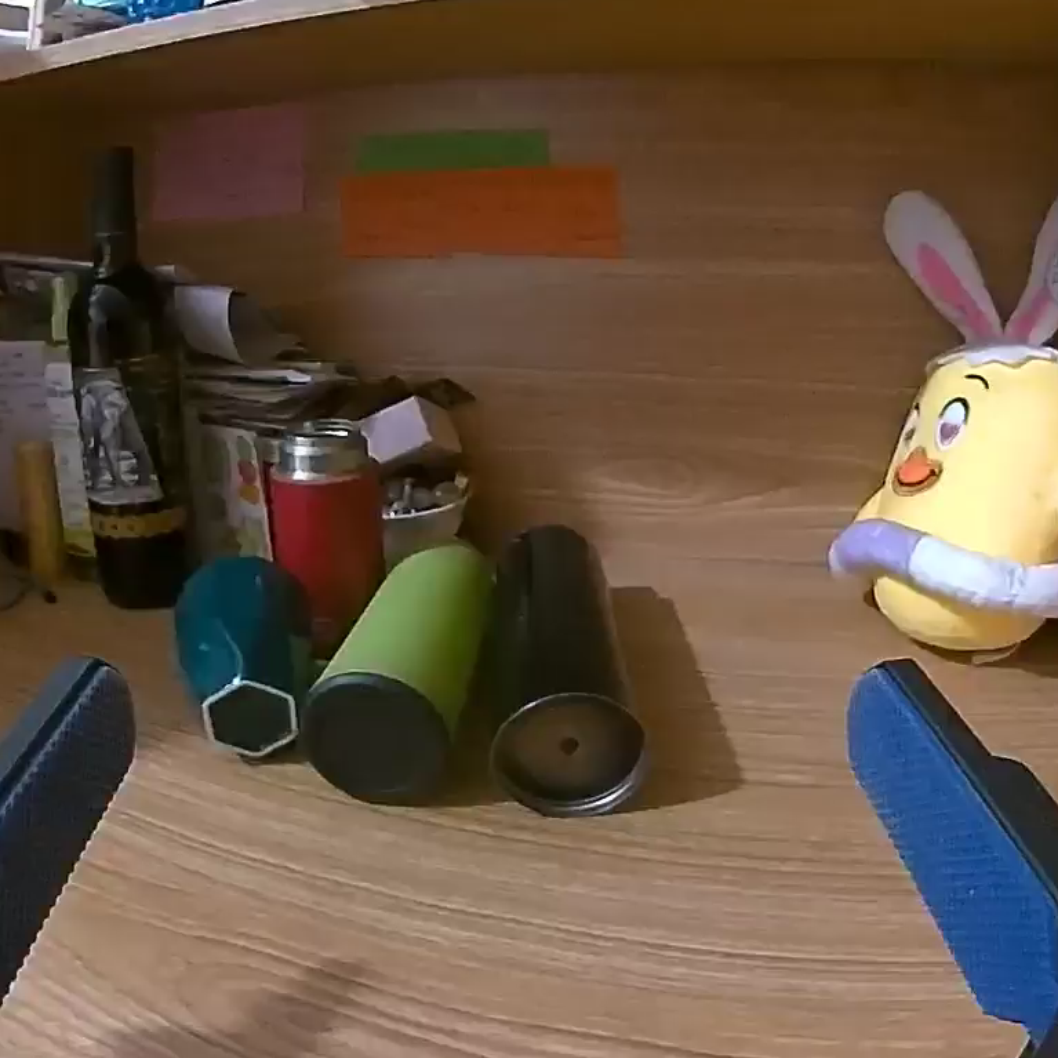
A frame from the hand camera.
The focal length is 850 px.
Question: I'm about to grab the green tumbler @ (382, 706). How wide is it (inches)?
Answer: Edge to edge, the green tumbler @ (382, 706) spans 2.3 inches.

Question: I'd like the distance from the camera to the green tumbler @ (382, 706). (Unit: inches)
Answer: In this image, the depth of the green tumbler @ (382, 706) is roughly 13.0 inches.

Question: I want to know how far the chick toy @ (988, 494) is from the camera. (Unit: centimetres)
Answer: From where the picture was taken, the chick toy @ (988, 494) is about 38.3 centimetres away.

